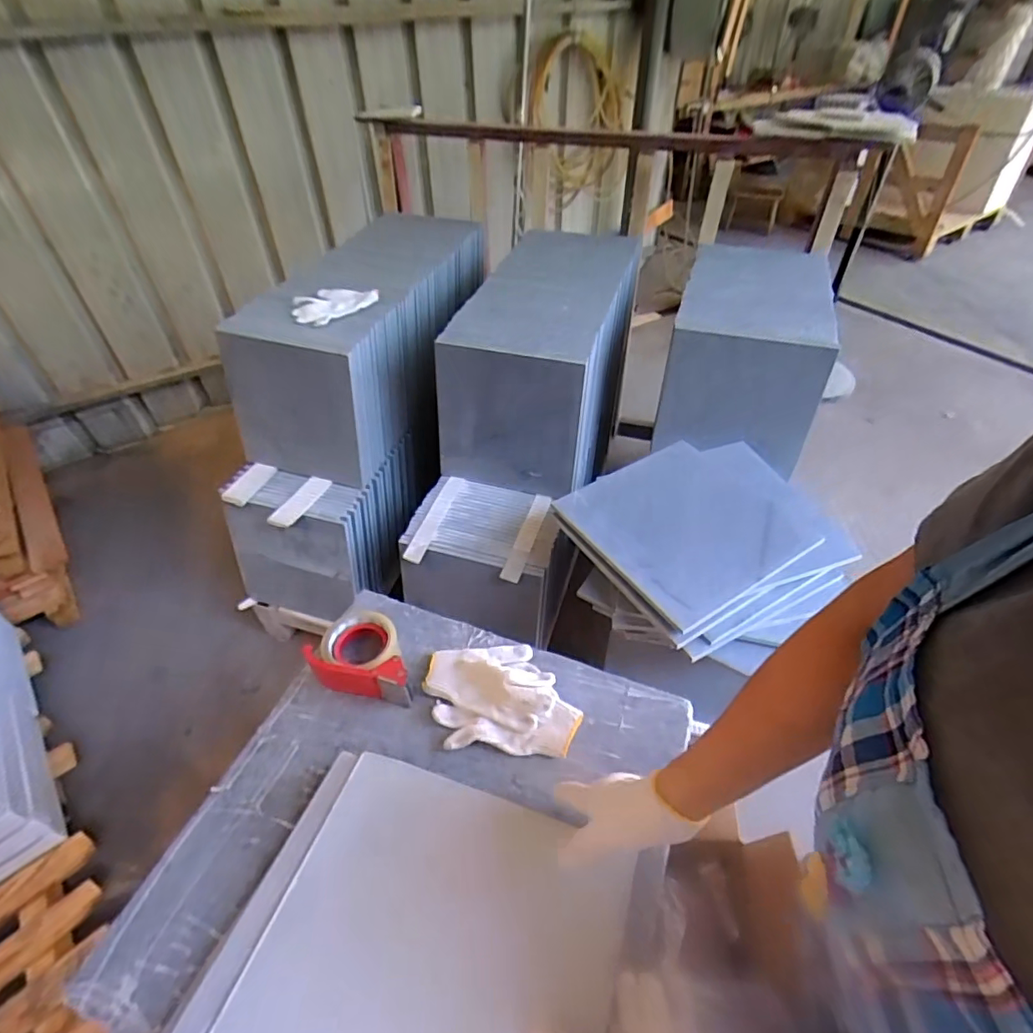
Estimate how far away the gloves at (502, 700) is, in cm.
68.9
